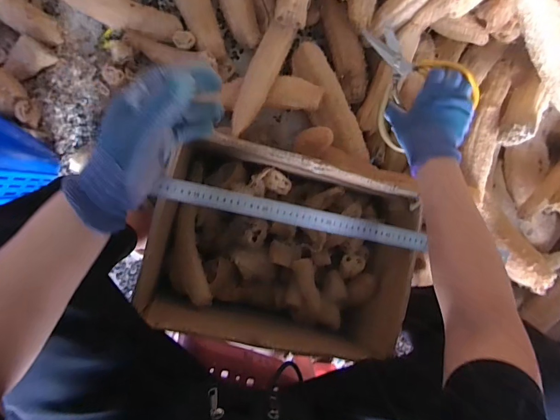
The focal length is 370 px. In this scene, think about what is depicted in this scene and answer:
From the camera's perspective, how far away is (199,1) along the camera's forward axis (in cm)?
76.0

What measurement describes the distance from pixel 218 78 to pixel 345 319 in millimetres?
509

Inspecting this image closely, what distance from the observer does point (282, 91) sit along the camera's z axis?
75.6 centimetres

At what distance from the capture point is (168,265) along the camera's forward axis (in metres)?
0.646

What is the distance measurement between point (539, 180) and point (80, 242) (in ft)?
3.086

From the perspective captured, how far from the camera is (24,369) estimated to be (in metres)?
0.327

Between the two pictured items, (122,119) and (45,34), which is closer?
(122,119)

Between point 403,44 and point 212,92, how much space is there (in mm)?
597

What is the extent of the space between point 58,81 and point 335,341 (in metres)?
0.751

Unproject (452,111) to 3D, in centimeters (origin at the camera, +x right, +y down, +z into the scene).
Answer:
(22.1, -12.6, 47.0)

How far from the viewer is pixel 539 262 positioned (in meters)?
0.704

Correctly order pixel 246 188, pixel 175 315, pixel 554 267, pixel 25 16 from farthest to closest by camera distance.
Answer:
1. pixel 554 267
2. pixel 25 16
3. pixel 246 188
4. pixel 175 315

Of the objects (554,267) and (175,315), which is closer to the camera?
(175,315)

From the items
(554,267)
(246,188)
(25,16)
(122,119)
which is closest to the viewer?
(122,119)

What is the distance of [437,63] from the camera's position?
1.718 ft

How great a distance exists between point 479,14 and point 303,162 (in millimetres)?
539

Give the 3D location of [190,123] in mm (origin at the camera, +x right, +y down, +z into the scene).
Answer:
(-89, -86, 366)

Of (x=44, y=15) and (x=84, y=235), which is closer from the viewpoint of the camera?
(x=84, y=235)

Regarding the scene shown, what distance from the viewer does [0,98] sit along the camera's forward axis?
2.245ft

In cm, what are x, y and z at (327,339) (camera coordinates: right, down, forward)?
(8.5, 23.1, 65.3)

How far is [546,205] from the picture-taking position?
2.568 feet

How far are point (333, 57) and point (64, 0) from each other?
0.571 m

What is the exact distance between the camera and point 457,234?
0.409 meters
